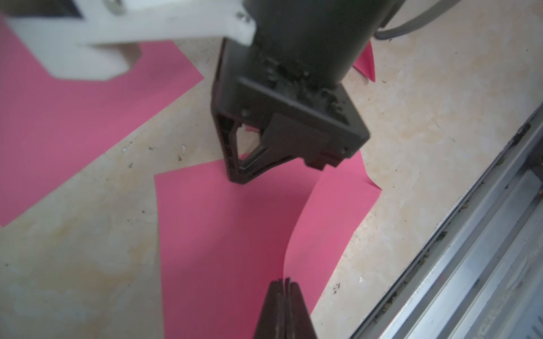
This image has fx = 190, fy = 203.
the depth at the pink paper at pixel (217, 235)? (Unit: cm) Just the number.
14.9
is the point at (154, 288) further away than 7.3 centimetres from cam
yes
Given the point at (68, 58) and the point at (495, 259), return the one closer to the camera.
point at (68, 58)
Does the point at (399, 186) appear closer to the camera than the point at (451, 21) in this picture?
yes
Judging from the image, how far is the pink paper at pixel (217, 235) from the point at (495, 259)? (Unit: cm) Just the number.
26.5
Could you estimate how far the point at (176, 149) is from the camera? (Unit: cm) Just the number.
16.2
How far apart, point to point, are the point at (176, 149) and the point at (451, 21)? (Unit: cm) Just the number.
34.4
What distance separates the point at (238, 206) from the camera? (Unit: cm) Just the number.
15.6
